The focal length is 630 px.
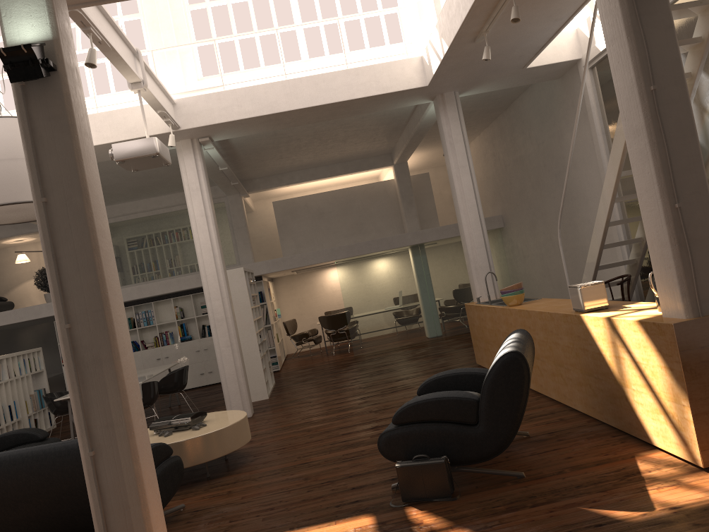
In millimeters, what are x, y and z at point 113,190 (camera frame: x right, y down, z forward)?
(-5899, -1860, 15348)

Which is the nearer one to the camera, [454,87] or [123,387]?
[123,387]

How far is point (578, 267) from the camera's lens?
12.7 m

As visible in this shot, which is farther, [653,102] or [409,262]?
[409,262]

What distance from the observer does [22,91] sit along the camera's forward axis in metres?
4.64

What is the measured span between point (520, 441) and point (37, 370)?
1113 cm

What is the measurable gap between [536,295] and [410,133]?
5.09 meters

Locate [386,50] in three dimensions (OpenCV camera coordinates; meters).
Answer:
(0.59, -4.02, 11.68)

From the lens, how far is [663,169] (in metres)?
4.94

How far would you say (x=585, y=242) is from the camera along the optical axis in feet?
40.0

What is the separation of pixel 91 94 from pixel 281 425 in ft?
22.6

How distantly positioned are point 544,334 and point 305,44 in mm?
7121

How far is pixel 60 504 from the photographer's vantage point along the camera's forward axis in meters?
5.26

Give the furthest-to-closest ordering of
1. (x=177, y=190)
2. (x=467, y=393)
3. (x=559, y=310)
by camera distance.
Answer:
1. (x=177, y=190)
2. (x=559, y=310)
3. (x=467, y=393)

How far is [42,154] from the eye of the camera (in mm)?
4659

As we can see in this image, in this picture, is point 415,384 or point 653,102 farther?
point 415,384

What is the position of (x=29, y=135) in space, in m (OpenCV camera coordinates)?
(-2.40, -0.97, 4.63)

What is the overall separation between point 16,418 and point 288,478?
7985 millimetres

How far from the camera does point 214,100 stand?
1036 cm

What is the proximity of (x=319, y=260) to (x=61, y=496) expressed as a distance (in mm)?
11636

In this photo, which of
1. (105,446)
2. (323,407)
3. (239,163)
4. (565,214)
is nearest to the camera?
(105,446)

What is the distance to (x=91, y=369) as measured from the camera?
4.62 metres

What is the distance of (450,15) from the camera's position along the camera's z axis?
8530 mm
